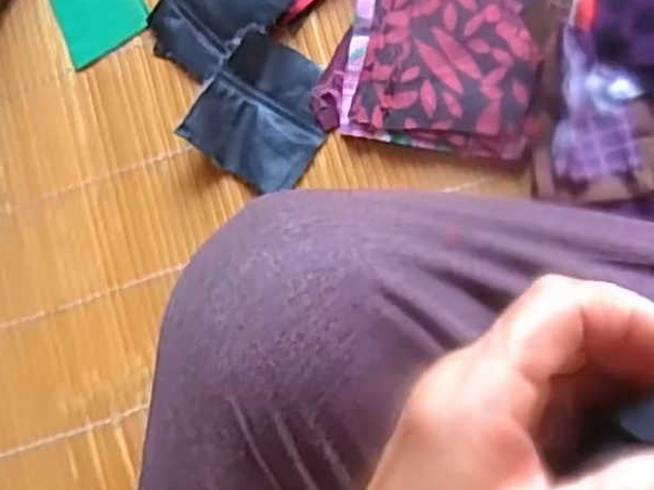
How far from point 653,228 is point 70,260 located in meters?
0.31

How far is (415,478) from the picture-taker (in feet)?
0.61

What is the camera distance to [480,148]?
1.355ft

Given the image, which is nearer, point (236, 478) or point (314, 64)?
point (236, 478)

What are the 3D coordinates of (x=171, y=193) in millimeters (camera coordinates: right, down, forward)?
(-84, -30, 443)

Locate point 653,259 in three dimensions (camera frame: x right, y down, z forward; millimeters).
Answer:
(139, 6, 320)

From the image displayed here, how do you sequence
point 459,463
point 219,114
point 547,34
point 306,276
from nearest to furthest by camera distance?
1. point 459,463
2. point 306,276
3. point 547,34
4. point 219,114

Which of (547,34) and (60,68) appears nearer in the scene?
(547,34)

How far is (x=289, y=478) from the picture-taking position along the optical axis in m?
0.27

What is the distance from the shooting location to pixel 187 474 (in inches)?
11.37

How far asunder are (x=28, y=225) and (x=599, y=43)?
0.33 metres

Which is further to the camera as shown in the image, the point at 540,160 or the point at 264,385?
the point at 540,160

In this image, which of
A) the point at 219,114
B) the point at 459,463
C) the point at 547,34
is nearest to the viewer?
the point at 459,463

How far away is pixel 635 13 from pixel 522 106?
0.08m

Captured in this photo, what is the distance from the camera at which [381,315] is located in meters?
0.27

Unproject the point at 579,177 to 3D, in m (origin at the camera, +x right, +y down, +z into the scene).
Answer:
(0.136, -0.036, 0.405)

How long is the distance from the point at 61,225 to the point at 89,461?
126 mm

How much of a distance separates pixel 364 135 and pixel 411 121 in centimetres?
2.8

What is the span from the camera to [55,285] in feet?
1.48

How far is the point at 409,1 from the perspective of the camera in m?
0.41

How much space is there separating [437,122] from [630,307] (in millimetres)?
230

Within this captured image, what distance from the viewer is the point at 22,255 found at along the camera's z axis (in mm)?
455

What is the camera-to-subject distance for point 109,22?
451mm
